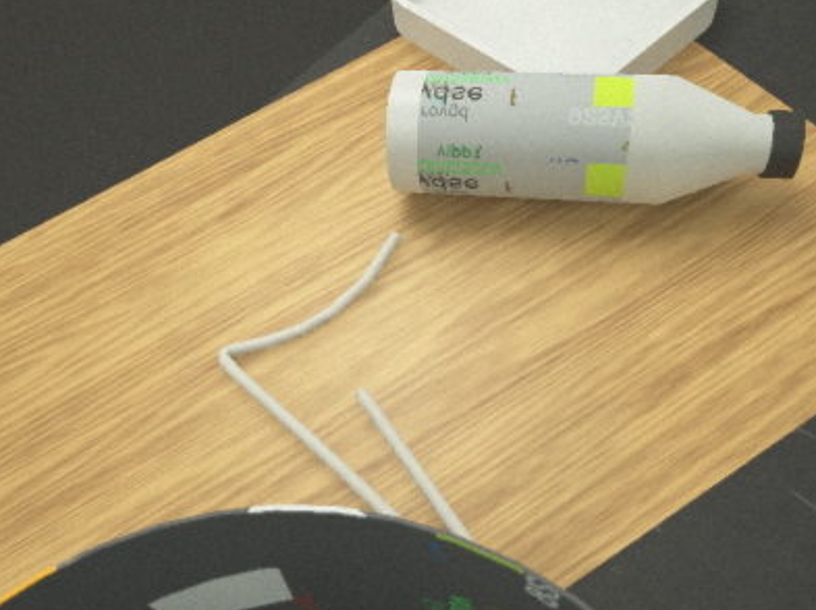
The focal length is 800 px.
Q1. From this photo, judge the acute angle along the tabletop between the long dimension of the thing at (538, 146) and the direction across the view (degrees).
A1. Approx. 10°

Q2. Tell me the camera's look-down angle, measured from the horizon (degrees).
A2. Approx. 54°

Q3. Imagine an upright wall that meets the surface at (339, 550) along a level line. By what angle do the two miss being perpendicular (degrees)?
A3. Approx. 86°

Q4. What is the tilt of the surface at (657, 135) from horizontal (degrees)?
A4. Approx. 42°

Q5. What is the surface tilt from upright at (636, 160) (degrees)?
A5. Approx. 26°

